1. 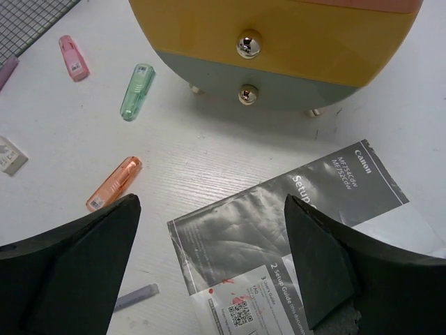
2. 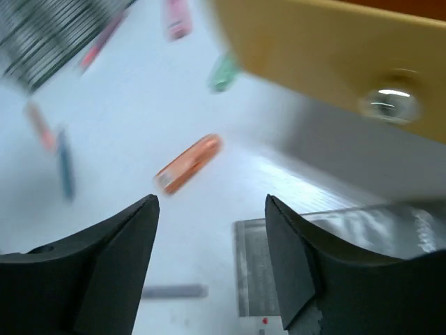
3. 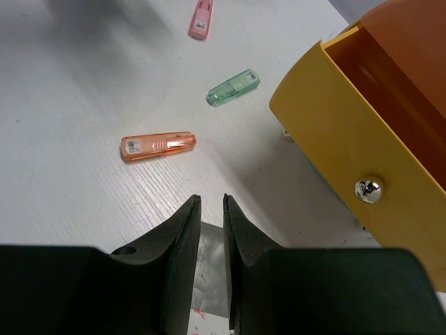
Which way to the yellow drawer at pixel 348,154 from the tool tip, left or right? right
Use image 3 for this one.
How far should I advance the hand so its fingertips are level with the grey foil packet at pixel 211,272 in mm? 14 mm ahead.
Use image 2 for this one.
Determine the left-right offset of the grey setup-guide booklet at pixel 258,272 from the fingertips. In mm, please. Something like 38 mm to the right.
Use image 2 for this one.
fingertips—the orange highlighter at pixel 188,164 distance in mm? 156 mm away.
